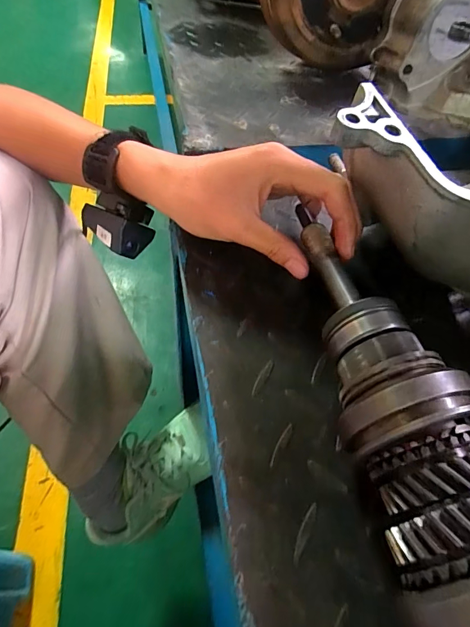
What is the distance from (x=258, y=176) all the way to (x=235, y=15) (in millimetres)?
570

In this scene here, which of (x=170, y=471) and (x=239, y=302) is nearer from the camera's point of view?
(x=239, y=302)

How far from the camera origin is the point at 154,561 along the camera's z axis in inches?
32.03

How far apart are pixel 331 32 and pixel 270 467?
19.33 inches

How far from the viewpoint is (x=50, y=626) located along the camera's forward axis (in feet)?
2.505

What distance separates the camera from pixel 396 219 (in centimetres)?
23.2

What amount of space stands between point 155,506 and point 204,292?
1.380 feet

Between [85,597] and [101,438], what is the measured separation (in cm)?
44.0

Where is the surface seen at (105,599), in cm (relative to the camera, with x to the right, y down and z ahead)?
(-21.9, 47.2, 79.9)

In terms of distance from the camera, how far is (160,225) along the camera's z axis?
1.275m

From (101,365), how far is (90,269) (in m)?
0.118

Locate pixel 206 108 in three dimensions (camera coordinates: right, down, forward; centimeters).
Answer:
(-3.3, -23.7, 43.1)

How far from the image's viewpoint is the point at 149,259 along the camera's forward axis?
3.963 ft

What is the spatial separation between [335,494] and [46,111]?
360mm

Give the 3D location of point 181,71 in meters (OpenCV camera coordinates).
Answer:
(-0.069, -0.315, 0.478)

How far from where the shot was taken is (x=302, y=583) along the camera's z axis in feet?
0.701

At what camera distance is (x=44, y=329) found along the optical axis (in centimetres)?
41.0

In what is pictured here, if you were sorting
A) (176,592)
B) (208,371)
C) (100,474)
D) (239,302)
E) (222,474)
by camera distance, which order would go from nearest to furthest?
(222,474)
(208,371)
(239,302)
(100,474)
(176,592)

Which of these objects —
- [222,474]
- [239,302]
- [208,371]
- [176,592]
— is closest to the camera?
[222,474]

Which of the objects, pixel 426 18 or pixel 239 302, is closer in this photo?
pixel 239 302

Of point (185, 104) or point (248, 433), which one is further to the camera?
point (185, 104)

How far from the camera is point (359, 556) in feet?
0.729

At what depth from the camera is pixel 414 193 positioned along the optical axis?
0.203m
